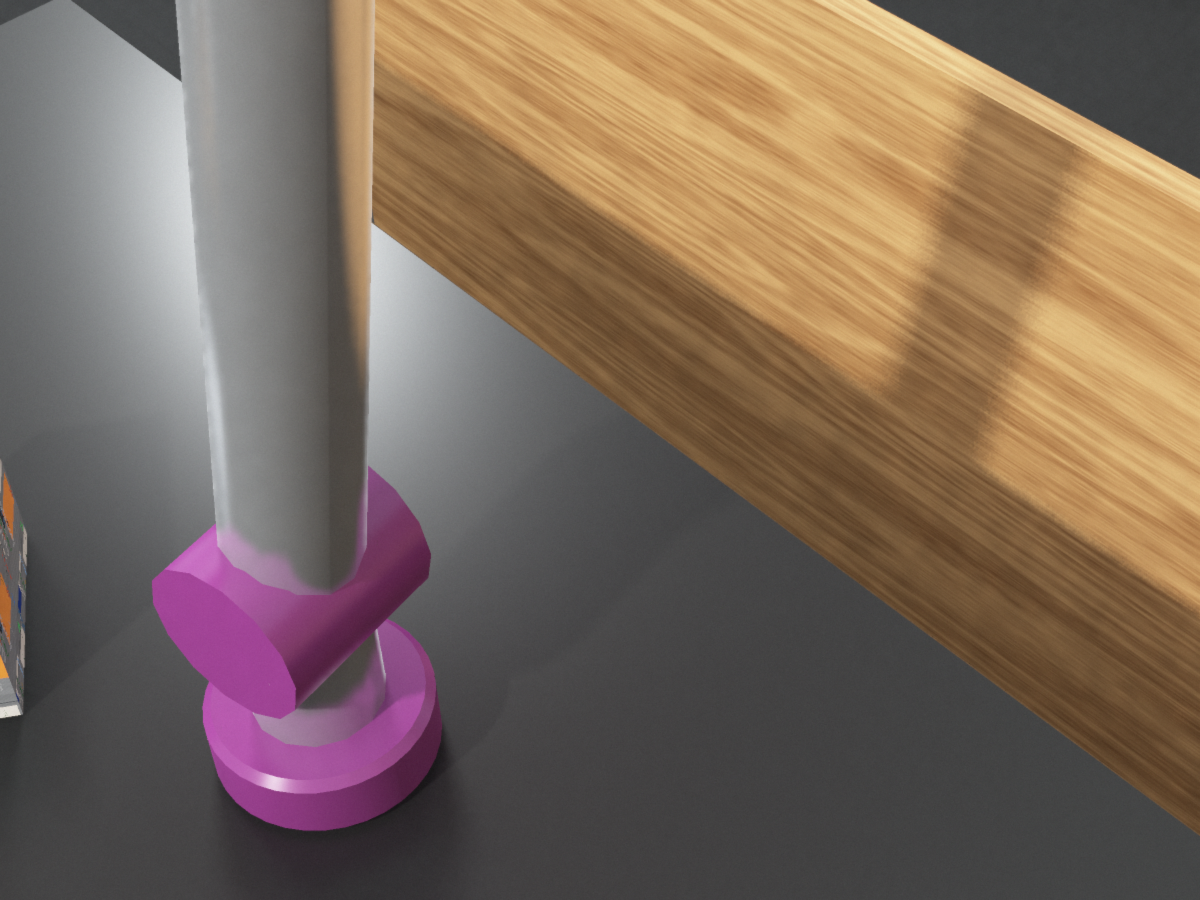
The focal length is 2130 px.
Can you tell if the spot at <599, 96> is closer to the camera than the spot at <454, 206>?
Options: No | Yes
Yes
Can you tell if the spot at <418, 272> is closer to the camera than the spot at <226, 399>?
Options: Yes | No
No
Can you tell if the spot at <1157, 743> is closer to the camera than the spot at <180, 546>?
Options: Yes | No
No
